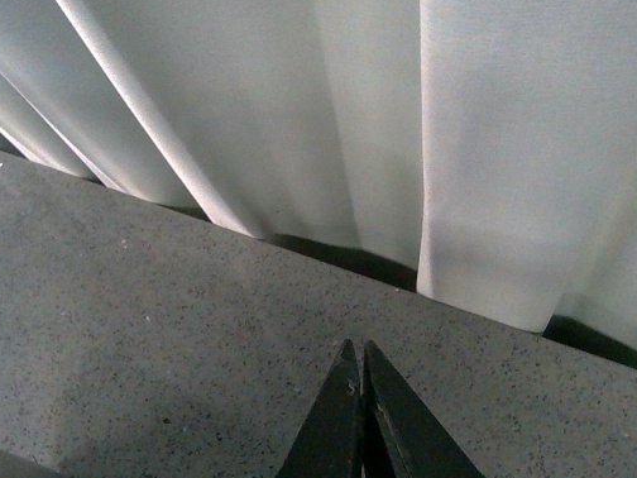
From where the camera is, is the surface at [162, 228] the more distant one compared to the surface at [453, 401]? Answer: yes
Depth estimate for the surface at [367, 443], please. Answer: 0.085m
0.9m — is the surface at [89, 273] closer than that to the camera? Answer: yes
